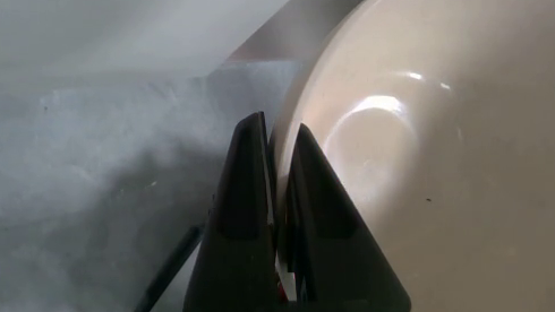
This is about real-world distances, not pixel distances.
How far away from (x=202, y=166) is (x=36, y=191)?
1.015 ft

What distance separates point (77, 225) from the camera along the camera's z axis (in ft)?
2.153

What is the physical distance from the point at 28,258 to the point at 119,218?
0.549 feet

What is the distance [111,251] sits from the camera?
68.5 centimetres

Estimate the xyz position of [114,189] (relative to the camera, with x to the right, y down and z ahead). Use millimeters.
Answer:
(-313, 64, 684)

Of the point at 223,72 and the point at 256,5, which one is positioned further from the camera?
the point at 223,72

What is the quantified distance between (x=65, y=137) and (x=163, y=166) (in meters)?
0.190

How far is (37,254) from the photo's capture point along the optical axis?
0.628 meters

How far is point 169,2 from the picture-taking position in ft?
1.000

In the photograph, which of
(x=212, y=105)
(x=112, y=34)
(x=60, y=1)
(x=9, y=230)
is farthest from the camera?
(x=212, y=105)

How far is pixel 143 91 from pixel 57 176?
0.745 feet

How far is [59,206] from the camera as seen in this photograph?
0.641m

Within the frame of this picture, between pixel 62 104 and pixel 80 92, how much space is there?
4.0 cm

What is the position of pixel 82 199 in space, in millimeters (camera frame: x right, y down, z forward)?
(-365, 82, 657)

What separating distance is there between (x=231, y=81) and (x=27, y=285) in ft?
1.809

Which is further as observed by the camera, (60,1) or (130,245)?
(130,245)

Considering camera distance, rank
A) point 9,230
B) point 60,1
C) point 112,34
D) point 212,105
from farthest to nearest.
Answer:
1. point 212,105
2. point 9,230
3. point 112,34
4. point 60,1

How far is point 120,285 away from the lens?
2.277ft

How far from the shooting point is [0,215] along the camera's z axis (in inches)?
23.56

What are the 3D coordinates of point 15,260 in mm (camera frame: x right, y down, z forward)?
(-465, 187, 613)

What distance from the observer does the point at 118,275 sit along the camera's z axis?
0.692 meters

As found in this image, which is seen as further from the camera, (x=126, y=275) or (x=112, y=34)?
(x=126, y=275)

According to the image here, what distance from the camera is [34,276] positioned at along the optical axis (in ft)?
2.061
